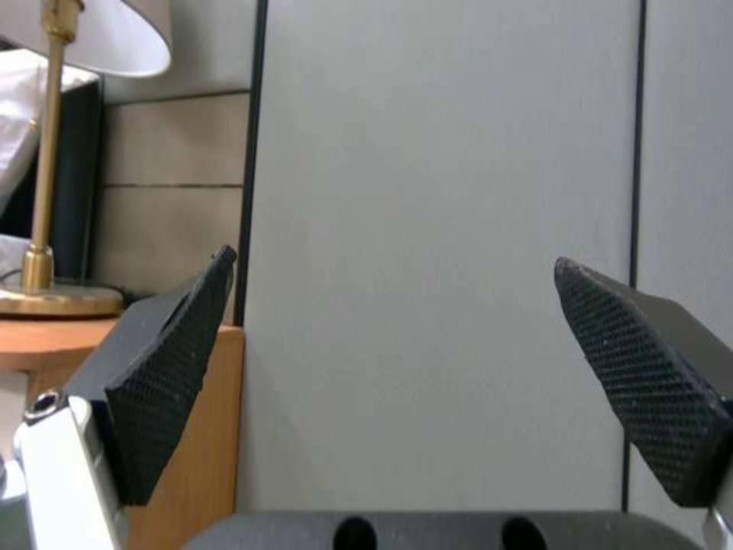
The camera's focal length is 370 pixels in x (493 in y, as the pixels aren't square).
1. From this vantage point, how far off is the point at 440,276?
Roughly 526 mm
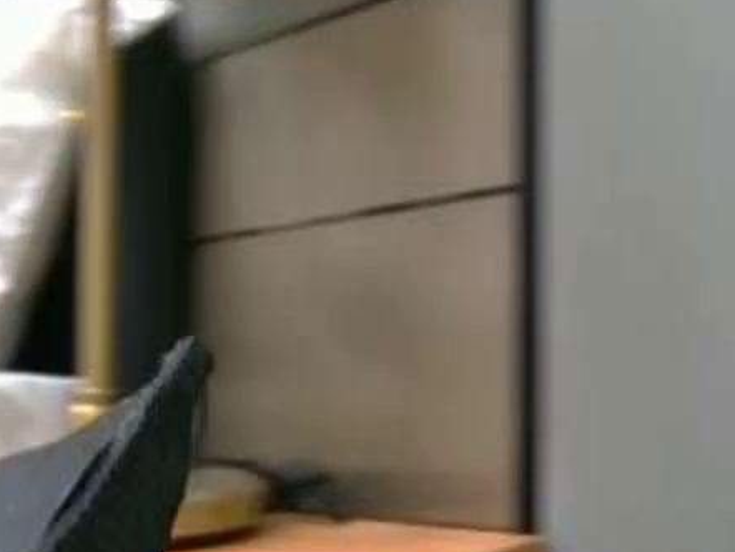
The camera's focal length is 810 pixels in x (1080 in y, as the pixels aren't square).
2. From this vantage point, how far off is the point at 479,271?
Roughly 578 mm
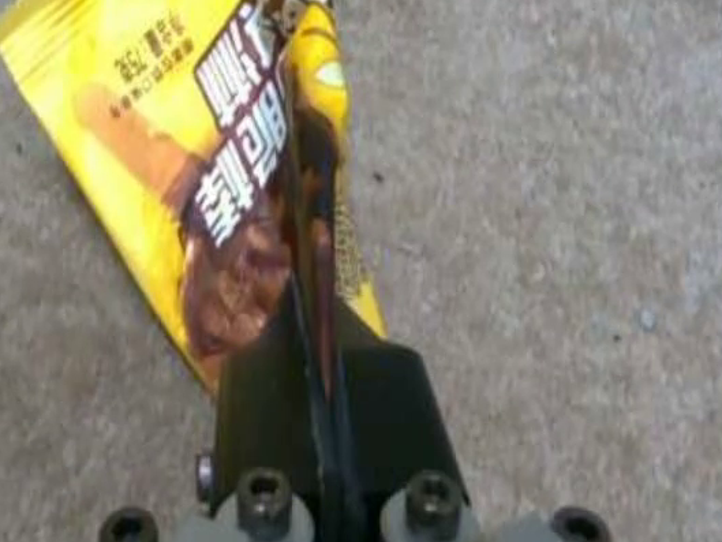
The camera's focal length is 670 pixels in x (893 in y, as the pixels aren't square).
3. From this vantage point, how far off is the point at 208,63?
Roughly 154 mm
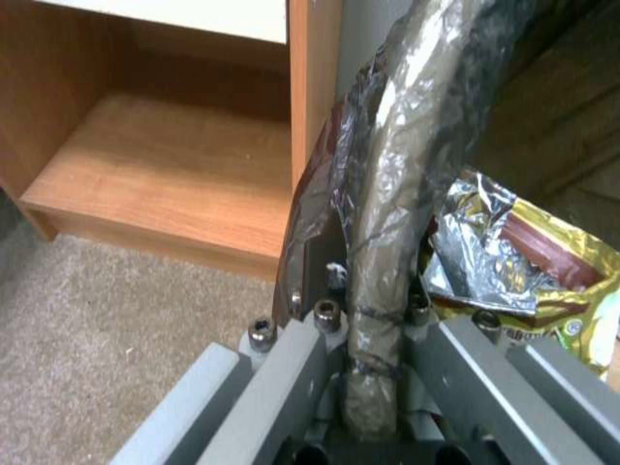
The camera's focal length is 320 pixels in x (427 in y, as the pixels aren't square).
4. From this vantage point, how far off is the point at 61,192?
Roughly 415 mm
